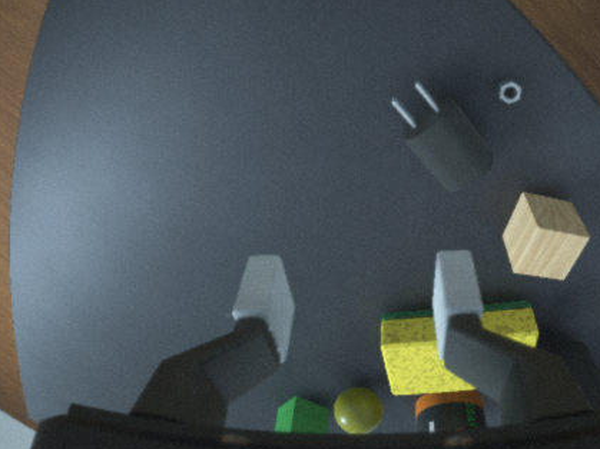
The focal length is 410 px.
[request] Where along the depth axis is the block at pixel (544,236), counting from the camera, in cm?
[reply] I'd estimate 17.8 cm.
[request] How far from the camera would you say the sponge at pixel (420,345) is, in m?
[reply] Looks like 0.249 m.
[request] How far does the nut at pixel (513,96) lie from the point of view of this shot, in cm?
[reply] It's about 16.8 cm away.
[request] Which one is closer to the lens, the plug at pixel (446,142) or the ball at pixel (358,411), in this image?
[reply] I'd say the plug.
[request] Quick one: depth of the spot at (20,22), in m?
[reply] The camera is 0.840 m from the spot at (20,22).
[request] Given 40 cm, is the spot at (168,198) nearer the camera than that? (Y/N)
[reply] Y
